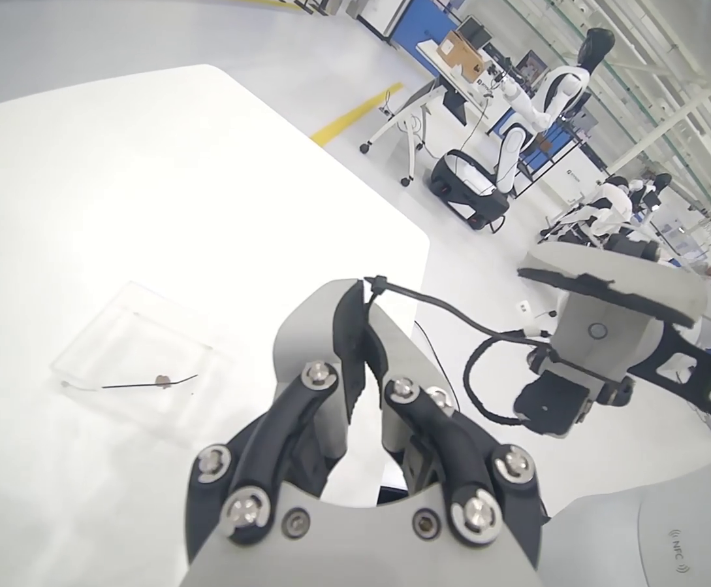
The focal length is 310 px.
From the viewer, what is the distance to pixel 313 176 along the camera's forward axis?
0.611m

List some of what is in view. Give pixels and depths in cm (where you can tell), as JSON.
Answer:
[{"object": "zip tie", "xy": [378, 285]}, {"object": "thin dark strip", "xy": [147, 385], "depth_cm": 26.7}]

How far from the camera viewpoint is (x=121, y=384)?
257mm

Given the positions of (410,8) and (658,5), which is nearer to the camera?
(658,5)

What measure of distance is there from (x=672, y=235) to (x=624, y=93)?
2.315 metres

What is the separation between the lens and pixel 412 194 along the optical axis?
2525 mm

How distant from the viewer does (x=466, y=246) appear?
2.524 m

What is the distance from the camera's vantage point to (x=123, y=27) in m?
1.665

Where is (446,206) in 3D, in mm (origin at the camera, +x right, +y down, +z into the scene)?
(797, -766, 2752)

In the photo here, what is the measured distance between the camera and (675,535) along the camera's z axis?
251 mm

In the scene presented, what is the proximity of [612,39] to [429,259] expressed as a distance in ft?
5.946

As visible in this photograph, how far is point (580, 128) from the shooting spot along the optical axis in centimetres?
475.8

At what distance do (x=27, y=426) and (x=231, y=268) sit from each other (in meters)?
0.234

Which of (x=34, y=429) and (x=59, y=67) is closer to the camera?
(x=34, y=429)

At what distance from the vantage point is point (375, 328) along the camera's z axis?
114 mm

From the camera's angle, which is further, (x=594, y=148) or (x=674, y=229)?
(x=594, y=148)

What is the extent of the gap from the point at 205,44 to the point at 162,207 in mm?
2416

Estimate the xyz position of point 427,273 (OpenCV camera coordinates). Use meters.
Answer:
(0.466, -0.127, 2.005)
